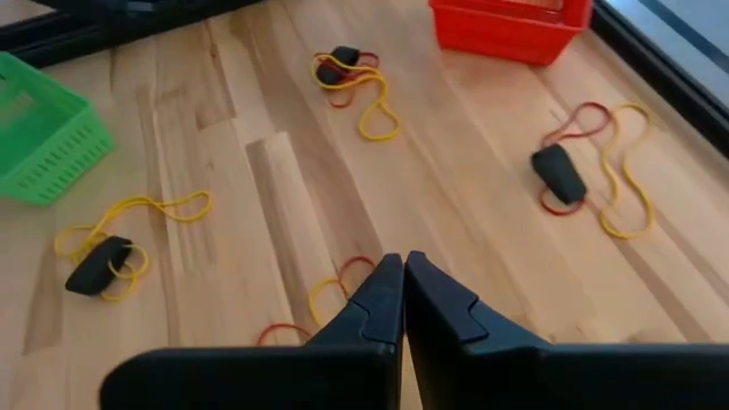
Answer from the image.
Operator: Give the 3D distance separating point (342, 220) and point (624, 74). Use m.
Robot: About 0.332 m, straight-line.
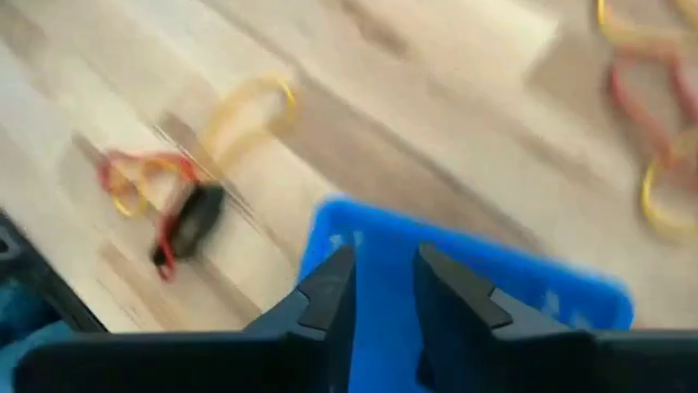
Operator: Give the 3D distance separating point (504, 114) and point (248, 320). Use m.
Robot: About 0.186 m, straight-line.
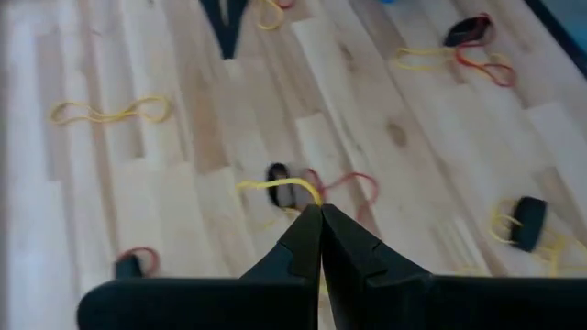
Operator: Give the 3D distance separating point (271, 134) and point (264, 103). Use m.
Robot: About 0.043 m, straight-line.
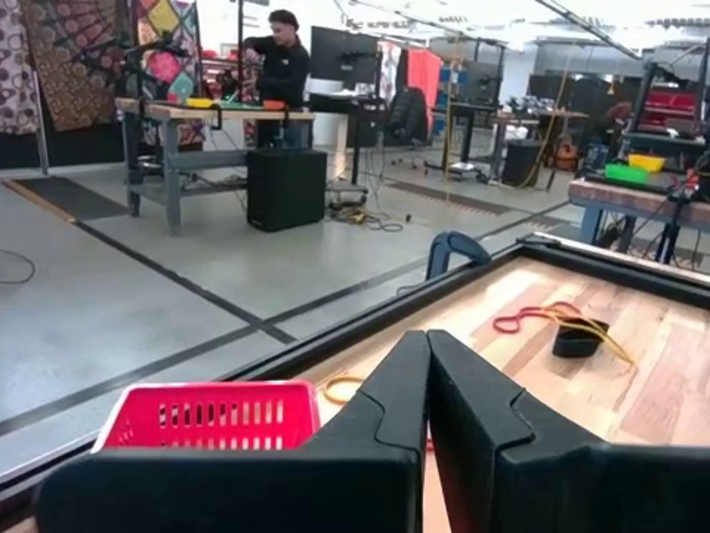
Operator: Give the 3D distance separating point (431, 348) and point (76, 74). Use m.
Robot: About 5.114 m, straight-line.
